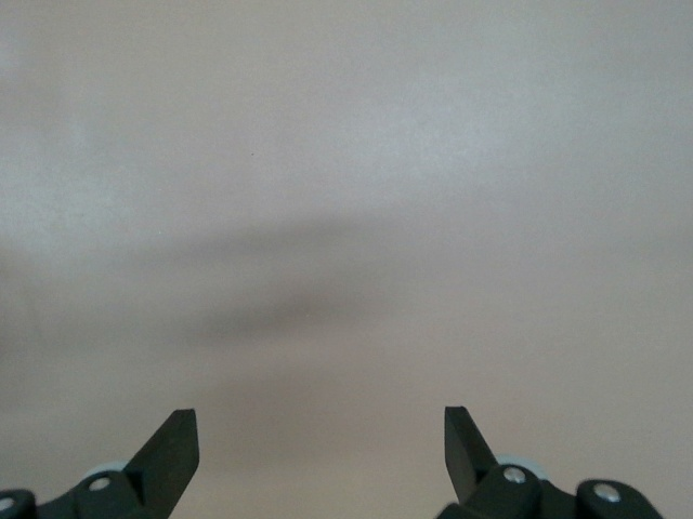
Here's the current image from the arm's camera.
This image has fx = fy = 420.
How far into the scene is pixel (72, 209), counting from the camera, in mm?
~539 mm.
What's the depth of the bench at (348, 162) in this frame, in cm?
~51.3 cm.
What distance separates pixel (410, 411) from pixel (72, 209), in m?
~0.525 m.
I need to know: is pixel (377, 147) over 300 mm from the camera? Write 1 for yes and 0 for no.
1
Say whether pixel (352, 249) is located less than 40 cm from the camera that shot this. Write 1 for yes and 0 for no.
0
